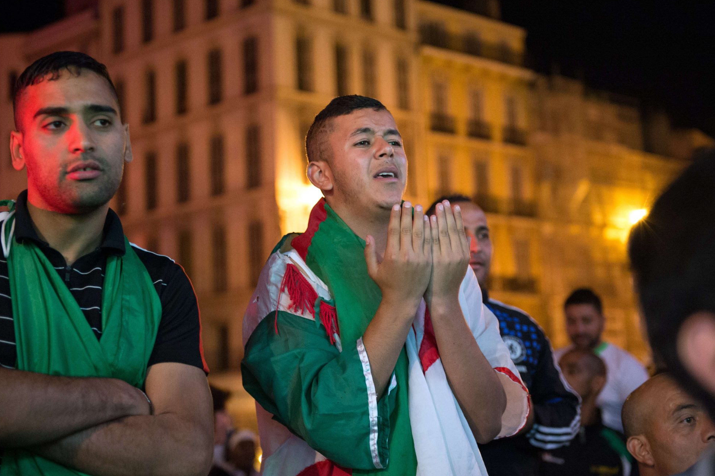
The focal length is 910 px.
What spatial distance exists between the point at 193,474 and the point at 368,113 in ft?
4.29

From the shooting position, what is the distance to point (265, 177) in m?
26.8

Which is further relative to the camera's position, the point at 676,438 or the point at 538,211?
the point at 538,211

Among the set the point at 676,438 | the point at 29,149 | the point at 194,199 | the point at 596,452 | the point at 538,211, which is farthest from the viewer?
the point at 538,211

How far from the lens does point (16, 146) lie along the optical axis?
96.1 inches

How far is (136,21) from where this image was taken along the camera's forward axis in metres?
30.6

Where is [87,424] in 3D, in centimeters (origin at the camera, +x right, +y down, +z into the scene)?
(-61, 42, 206)

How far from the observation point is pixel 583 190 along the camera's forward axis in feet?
118

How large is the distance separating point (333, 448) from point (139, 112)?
2948cm

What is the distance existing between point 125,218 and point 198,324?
28.8 meters

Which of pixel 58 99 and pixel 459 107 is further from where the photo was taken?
pixel 459 107

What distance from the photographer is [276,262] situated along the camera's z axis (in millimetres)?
2765

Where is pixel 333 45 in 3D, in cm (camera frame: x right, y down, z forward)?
(-77, -615, 2910)

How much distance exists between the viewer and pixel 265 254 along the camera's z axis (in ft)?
88.1

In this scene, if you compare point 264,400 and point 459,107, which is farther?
point 459,107

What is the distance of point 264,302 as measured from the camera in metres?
2.67

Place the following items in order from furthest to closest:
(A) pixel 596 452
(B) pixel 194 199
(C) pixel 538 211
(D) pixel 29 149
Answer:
(C) pixel 538 211 > (B) pixel 194 199 > (A) pixel 596 452 > (D) pixel 29 149

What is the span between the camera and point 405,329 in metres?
2.39

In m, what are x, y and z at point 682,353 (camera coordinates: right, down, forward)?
(0.37, 0.13, 1.03)

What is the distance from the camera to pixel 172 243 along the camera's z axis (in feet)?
94.6

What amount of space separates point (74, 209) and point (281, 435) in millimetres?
923

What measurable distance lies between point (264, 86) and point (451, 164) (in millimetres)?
8102

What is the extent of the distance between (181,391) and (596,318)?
5062 mm
